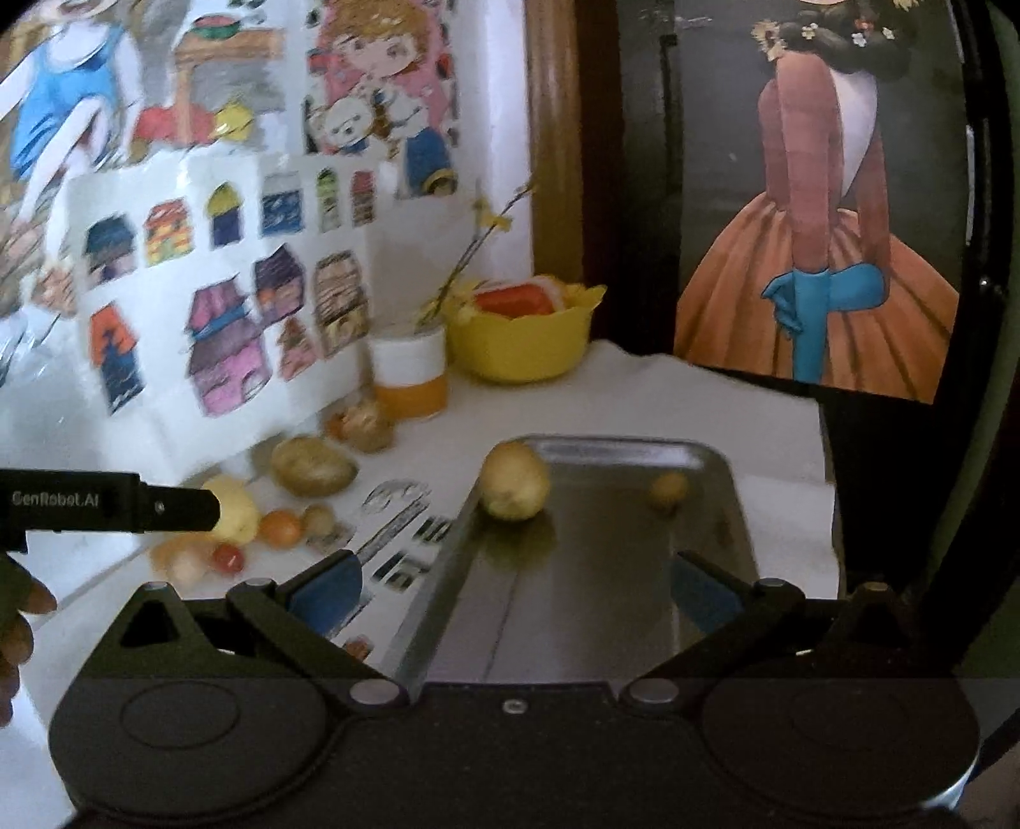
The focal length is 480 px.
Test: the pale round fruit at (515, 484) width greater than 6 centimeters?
no

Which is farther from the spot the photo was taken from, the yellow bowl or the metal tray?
the yellow bowl

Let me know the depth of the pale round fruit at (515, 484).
32.3 centimeters

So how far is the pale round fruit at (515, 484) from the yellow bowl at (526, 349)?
23.9 centimeters

